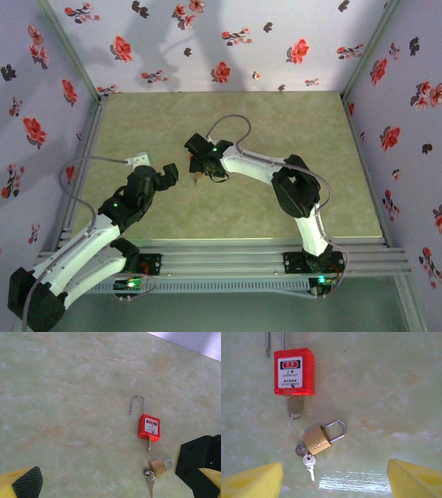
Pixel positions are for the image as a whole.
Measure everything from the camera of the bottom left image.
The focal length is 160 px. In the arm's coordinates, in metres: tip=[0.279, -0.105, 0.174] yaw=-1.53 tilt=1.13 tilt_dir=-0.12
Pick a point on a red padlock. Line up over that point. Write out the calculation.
Red padlock: at (148, 426)
Going straight down, the gripper lands at: (81, 497)
Error right in the picture ~ 0.108 m
Error up in the picture ~ 0.125 m
Picture right, in the arm's axes = (cos(yaw), sin(yaw)) = (cos(-1.53), sin(-1.53)) = (0.041, -0.999)
Picture up, in the arm's axes = (-sin(yaw), cos(yaw)) = (0.999, 0.041)
Move = error right * picture right + error up * picture up = 0.108 * (0.041, -0.999) + 0.125 * (0.999, 0.041) = (0.129, -0.103) m
New position = tip + move = (0.279, -0.105) + (0.129, -0.103) = (0.408, -0.208) m
Length of the move = sqrt(0.129**2 + (-0.103)**2) = 0.165 m
Already lined up (within 0.02 m)? 0.165 >= 0.02, so no
